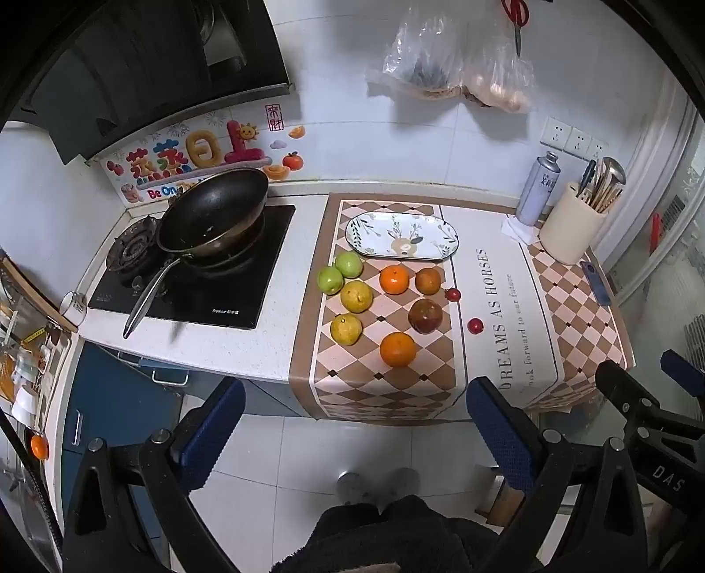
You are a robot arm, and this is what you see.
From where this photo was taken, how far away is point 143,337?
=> roughly 53.2 centimeters
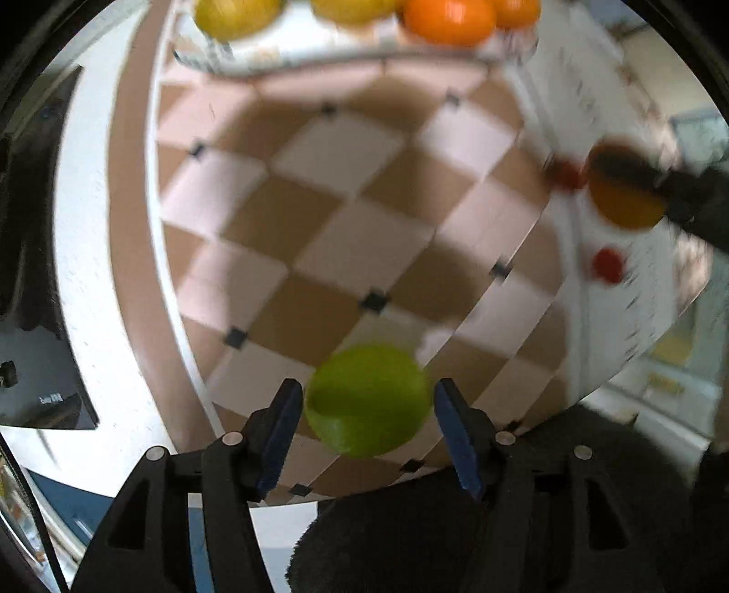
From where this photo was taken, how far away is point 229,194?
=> roughly 12.2 centimeters
